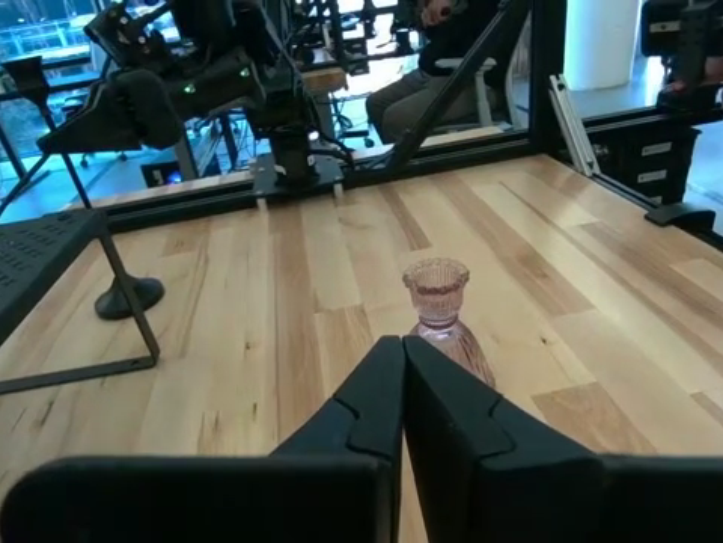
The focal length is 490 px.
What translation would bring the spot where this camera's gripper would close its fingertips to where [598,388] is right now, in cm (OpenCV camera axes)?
(15.0, 5.8, 21.7)

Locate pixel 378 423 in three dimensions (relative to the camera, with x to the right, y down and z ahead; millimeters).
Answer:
(2, 21, 66)

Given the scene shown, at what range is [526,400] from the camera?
326 mm

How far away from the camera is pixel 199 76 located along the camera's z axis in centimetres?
46.2

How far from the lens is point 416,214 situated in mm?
613

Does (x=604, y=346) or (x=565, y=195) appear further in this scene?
(x=565, y=195)

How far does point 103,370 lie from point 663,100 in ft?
2.839

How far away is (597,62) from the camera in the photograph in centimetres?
367.5

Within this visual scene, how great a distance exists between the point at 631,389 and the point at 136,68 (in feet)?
1.522

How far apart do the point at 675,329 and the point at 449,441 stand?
374 millimetres

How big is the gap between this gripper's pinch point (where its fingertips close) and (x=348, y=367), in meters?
0.275

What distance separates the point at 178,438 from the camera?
1.103 ft

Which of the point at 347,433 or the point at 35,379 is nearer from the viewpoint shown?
the point at 347,433

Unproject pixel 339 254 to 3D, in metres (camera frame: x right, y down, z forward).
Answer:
(-0.025, -0.019, 0.549)

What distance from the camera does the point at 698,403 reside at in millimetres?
305

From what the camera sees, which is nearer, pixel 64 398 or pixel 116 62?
pixel 64 398

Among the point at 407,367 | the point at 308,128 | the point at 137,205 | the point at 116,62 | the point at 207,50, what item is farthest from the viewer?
the point at 137,205

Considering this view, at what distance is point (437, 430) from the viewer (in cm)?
7.5

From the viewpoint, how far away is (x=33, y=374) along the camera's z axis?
42.0 cm

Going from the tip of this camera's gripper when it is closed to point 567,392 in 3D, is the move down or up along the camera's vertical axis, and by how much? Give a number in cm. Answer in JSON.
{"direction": "down", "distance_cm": 6.1}

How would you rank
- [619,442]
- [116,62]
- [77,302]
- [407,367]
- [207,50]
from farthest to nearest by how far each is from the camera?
[77,302] → [207,50] → [116,62] → [619,442] → [407,367]

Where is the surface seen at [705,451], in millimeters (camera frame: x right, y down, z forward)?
(196, 103, 275)

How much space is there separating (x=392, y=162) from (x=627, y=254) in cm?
35.4

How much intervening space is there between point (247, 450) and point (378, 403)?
27.8 centimetres

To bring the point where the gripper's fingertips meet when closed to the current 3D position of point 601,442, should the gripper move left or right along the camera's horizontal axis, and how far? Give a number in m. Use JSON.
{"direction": "right", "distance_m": 0.134}

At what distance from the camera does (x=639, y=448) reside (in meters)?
0.282

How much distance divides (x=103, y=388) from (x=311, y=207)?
14.55 inches
